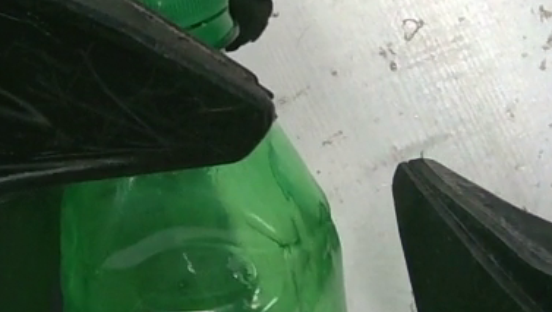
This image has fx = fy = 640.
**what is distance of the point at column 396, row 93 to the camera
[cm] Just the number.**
37.0

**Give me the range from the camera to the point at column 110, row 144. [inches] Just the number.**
4.0

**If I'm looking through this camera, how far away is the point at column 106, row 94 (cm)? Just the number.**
9.5

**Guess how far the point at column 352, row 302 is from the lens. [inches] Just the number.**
14.7

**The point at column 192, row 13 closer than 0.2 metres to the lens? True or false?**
True

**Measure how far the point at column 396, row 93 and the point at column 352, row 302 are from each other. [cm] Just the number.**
12.2

